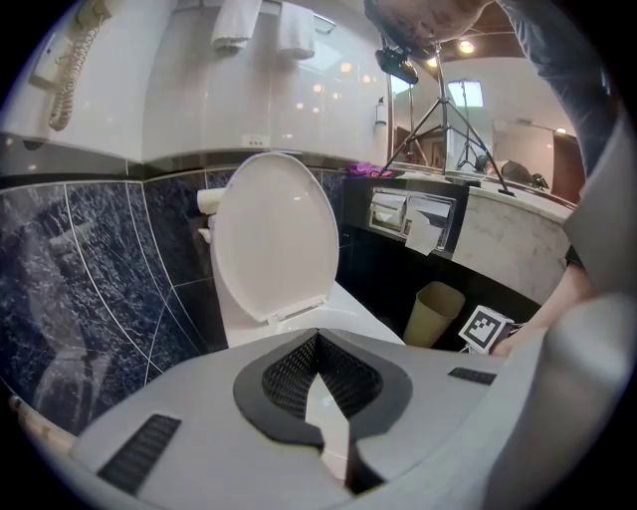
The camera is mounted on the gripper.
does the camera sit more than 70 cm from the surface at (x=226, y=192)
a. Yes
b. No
b. No
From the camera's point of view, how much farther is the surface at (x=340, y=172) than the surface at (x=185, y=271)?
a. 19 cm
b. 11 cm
a. 19 cm
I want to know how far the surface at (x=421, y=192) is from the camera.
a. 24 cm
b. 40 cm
b. 40 cm
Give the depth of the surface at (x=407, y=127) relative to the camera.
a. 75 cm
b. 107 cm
a. 75 cm
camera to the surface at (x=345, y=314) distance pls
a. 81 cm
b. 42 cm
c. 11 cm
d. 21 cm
b. 42 cm
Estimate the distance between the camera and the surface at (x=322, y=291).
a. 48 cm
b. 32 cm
a. 48 cm
